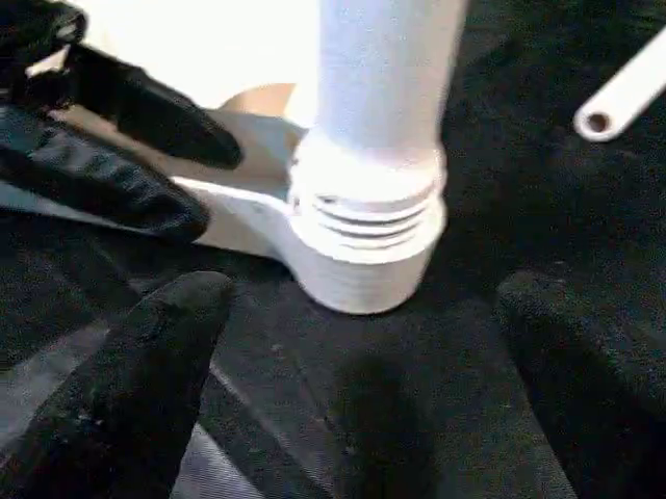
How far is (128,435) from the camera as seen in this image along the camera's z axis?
0.216 feet

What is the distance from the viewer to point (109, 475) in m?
0.063

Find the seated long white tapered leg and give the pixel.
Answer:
(379, 95)

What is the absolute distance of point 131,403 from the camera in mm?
67

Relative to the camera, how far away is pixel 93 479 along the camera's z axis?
0.060 meters

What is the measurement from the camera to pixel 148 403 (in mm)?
71
